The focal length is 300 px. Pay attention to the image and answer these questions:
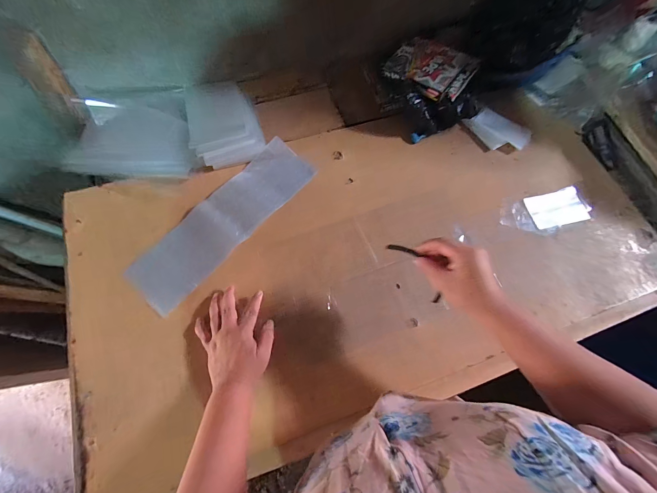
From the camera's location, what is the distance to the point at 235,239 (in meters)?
0.526

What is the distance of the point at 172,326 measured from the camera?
18.36 inches

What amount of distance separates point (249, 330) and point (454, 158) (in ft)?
1.667

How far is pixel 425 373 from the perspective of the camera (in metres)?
0.455

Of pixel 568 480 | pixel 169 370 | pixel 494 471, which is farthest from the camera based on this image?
pixel 169 370

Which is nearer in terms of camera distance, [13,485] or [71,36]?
[71,36]

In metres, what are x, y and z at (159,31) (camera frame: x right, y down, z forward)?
(-0.304, -0.385, 0.531)

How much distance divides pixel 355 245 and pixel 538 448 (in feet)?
1.211

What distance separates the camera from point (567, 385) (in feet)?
1.005

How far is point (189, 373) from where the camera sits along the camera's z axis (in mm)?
440

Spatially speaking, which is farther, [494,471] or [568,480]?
[494,471]

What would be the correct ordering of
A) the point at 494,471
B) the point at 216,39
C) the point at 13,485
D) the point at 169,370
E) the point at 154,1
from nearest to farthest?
the point at 494,471, the point at 169,370, the point at 154,1, the point at 216,39, the point at 13,485

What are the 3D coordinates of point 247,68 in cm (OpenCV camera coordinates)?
(-16.8, -36.8, 61.2)

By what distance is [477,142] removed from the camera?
63.6cm

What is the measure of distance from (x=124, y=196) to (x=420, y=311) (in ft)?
1.857

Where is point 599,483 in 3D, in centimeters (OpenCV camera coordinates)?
(17.1, 14.9, 18.6)

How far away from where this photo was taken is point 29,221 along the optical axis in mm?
833

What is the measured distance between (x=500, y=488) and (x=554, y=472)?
3.6cm

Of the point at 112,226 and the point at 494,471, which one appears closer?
the point at 494,471

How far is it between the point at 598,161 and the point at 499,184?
22.7 centimetres

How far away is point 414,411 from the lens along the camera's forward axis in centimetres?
32.5

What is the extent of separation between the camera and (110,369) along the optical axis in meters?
0.428

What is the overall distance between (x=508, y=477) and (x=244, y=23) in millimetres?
725
